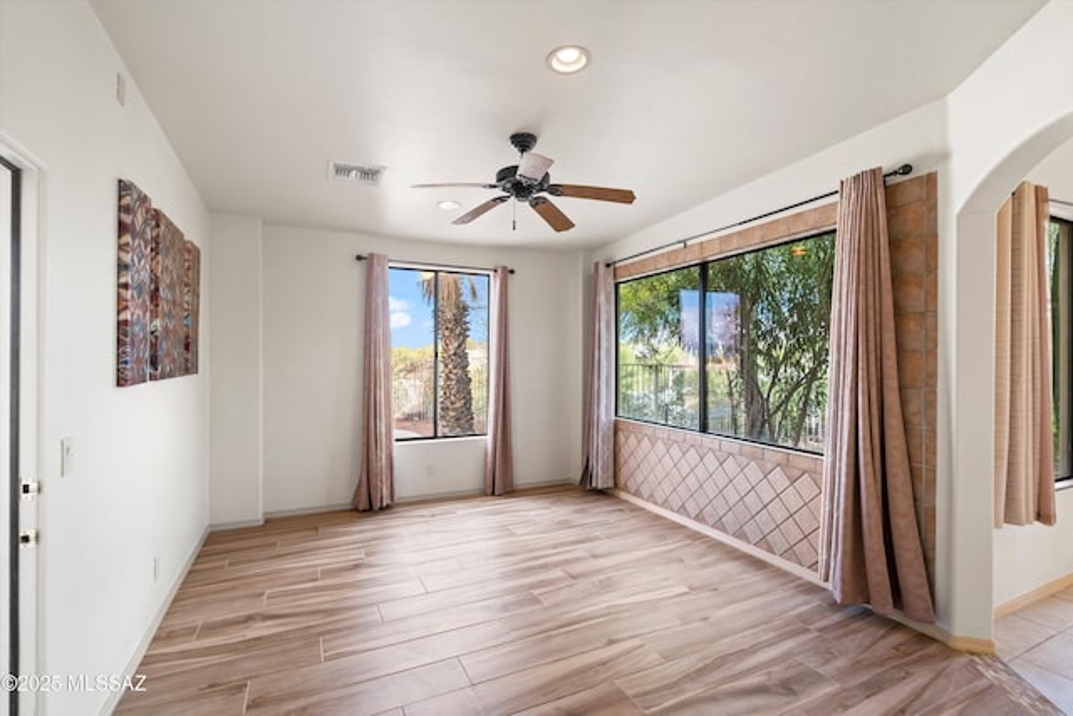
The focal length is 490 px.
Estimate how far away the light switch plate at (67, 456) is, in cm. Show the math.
Opposite edges: (65, 437), (65, 477)
Actual size ≈ 12.7 cm
Apparent size = 477 - 437 = 40 px
Distance = focal length · actual size / apparent size = 490 · 12.7 / 40 = 155.6 cm
